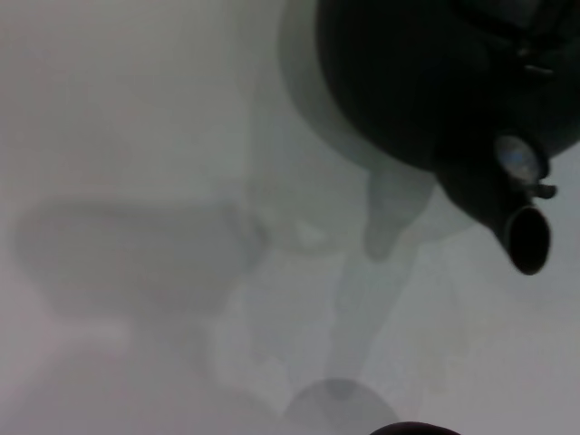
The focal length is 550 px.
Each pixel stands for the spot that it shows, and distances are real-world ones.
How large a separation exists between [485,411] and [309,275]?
8.7 cm

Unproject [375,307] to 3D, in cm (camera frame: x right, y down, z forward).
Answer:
(3.8, 3.6, 22.8)

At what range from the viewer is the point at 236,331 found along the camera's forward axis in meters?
0.223

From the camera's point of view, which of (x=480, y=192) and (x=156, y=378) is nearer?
(x=480, y=192)

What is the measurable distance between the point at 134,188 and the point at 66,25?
0.273 feet

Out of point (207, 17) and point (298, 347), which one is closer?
point (298, 347)

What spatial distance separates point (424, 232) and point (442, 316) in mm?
36

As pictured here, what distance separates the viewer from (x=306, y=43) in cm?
25.4

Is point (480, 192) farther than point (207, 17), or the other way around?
point (207, 17)

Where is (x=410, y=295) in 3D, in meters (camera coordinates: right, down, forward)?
(0.052, 0.032, 0.230)

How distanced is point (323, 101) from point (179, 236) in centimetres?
8.8

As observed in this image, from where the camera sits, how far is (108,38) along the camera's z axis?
0.251 meters

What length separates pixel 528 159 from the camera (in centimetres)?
16.5

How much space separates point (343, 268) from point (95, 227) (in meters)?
0.105

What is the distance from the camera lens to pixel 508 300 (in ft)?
0.759

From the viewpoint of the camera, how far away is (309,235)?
23.4cm

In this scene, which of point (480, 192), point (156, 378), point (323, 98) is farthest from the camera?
point (323, 98)

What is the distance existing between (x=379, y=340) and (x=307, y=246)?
4.8cm

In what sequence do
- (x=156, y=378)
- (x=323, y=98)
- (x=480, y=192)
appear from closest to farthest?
(x=480, y=192), (x=156, y=378), (x=323, y=98)

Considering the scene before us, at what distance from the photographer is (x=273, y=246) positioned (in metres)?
0.232

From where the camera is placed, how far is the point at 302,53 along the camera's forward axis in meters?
0.253

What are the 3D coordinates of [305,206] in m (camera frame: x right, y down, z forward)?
(0.009, -0.006, 0.237)

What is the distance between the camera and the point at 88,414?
21.3 cm
